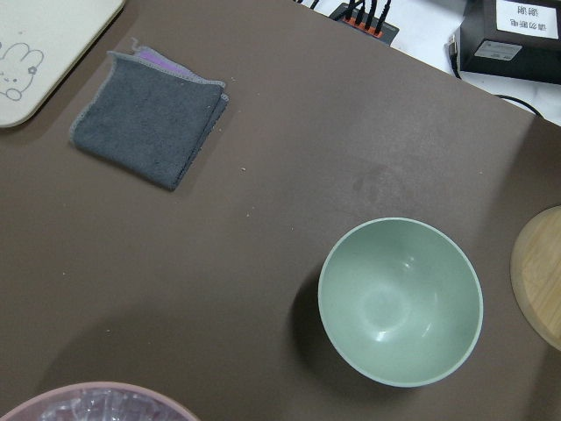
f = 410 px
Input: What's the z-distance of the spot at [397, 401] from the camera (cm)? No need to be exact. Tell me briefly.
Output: Looks like 36cm.
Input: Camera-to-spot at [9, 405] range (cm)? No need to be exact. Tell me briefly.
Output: It's roughly 35cm from the lens.
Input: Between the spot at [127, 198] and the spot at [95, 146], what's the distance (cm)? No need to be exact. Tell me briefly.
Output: Somewhere around 6cm.
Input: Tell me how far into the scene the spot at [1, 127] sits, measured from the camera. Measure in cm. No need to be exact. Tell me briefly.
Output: It's roughly 41cm from the lens.
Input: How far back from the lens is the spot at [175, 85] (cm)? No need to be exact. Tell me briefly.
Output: Looks like 43cm.
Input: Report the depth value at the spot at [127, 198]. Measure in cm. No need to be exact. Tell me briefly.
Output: 40cm or so.
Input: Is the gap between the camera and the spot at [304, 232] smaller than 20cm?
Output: no
